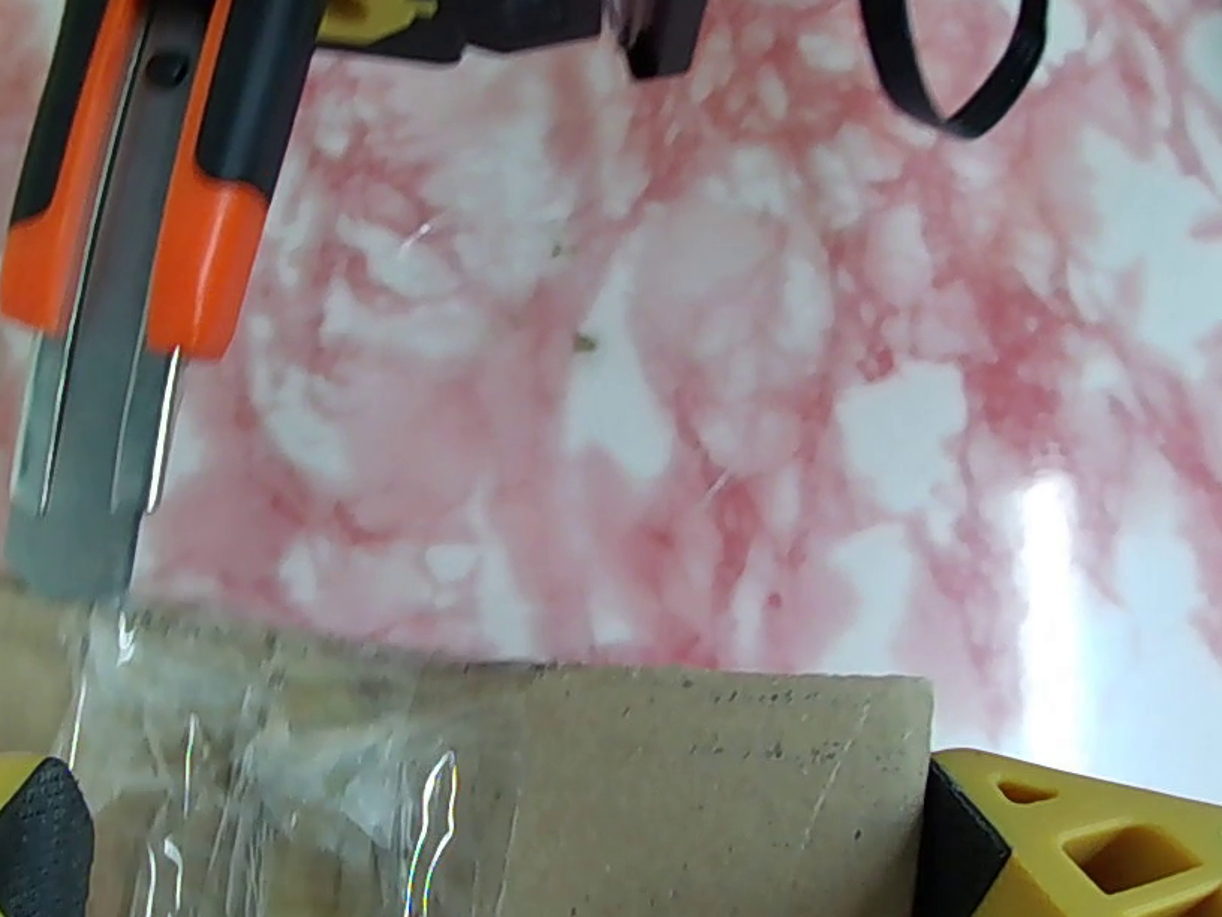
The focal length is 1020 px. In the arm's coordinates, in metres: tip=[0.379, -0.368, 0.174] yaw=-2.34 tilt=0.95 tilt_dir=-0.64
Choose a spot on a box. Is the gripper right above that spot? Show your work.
Box: at (688, 871)
Going straight down, the gripper lands at: (430, 790)
Gap right in the picture ≈ 0.026 m
Gap up in the picture ≈ -0.010 m
Picture right, in the arm's axes = (cos(yaw), sin(yaw)) = (cos(-2.34), sin(-2.34)) = (-0.696, -0.718)
Picture up, in the arm's axes = (-sin(yaw), cos(yaw)) = (0.718, -0.696)
Move = gap right · picture right + gap up · picture up = 0.026 · (-0.696, -0.718) + (-0.010) · (0.718, -0.696) = (-0.025, -0.012) m
Target = tip + move = (0.379, -0.368) + (-0.025, -0.012) = (0.354, -0.380) m
Distance to move = √((-0.025)² + (-0.012)²) = 0.028 m
Lined up (within 0.02 m)? 0.028 ≥ 0.02, so no
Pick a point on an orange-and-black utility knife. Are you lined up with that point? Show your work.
Orange-and-black utility knife: at (187, 29)
Going straight down, the gripper lands at: (430, 790)
Gap right in the picture ≈ -0.028 m
Gap up in the picture ≈ 0.087 m
Picture right, in the arm's axes = (cos(yaw), sin(yaw)) = (cos(-2.34), sin(-2.34)) = (-0.696, -0.718)
Picture up, in the arm's axes = (-sin(yaw), cos(yaw)) = (0.718, -0.696)
Move = gap right · picture right + gap up · picture up = -0.028 · (-0.696, -0.718) + 0.087 · (0.718, -0.696) = (0.082, -0.040) m
Target = tip + move = (0.379, -0.368) + (0.082, -0.040) = (0.461, -0.408) m
Distance to move = √(0.082² + (-0.040)²) = 0.091 m
Lined up (within 0.02 m)? 0.091 ≥ 0.02, so no
